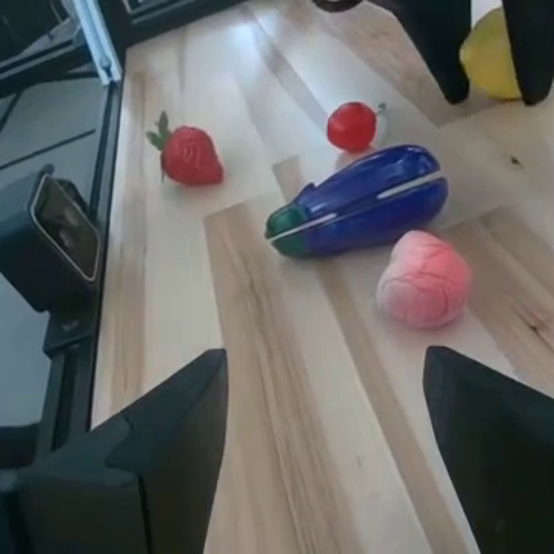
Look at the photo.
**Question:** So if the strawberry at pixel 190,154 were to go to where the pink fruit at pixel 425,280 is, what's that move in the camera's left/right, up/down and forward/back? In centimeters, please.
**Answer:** 9.4 right; 6.8 down; 11.7 back

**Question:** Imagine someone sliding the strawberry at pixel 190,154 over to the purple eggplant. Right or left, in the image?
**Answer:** right

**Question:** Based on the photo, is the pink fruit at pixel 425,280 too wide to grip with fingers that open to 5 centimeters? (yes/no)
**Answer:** No

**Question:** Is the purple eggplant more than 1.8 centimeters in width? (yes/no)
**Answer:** Yes

